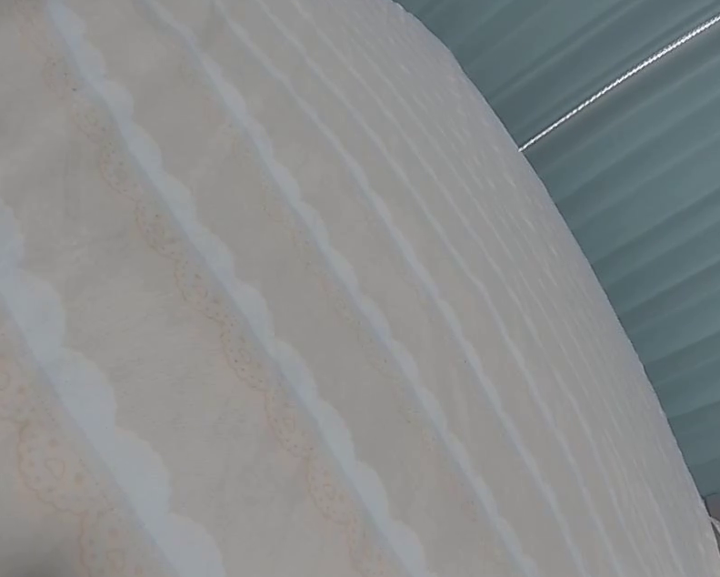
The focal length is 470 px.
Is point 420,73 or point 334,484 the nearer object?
point 334,484

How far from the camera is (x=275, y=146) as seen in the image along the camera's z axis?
0.872ft

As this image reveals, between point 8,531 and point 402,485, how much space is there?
15.2 cm

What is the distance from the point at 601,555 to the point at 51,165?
0.443 metres

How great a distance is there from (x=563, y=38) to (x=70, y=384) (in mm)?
1598

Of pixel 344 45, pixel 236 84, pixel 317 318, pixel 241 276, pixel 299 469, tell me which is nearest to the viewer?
pixel 299 469

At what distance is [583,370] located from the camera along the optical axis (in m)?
0.533

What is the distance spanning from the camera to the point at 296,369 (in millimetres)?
182

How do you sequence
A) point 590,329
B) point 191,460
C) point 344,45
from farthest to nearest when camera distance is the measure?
point 590,329, point 344,45, point 191,460

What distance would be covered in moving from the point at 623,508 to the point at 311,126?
1.536 ft

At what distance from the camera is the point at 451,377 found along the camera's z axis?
0.272 metres

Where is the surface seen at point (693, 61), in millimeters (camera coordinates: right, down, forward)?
(926, -684, 1175)

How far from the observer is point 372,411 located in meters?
0.202

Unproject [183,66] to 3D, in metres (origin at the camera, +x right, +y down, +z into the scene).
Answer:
(-0.092, -0.124, 0.245)

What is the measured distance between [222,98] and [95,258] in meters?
0.146

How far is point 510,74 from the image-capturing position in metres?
1.432

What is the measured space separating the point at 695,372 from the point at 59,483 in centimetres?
167.4

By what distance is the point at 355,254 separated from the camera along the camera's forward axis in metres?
0.264

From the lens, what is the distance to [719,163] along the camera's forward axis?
1198 millimetres

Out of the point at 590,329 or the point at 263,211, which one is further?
the point at 590,329

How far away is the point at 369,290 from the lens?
0.254 meters

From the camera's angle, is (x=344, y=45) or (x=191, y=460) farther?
(x=344, y=45)

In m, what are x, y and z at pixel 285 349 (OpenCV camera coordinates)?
(-0.029, 0.023, 0.184)
